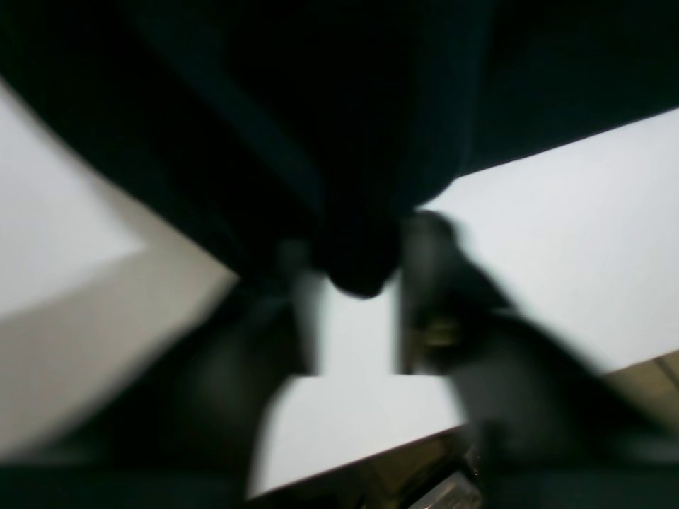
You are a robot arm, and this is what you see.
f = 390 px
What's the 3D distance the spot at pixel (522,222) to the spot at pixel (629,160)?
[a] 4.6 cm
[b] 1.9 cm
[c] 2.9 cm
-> [a]
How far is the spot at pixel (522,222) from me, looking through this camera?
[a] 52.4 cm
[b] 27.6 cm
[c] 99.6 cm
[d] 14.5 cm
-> [d]
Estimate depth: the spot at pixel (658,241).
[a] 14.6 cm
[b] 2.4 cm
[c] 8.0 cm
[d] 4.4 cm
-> [a]
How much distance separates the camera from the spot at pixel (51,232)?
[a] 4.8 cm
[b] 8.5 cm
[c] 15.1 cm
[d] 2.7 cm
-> [c]
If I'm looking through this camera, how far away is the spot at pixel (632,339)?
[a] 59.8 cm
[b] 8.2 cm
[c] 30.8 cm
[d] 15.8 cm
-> [d]
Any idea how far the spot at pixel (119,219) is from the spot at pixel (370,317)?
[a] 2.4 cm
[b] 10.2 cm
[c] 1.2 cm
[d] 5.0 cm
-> [b]
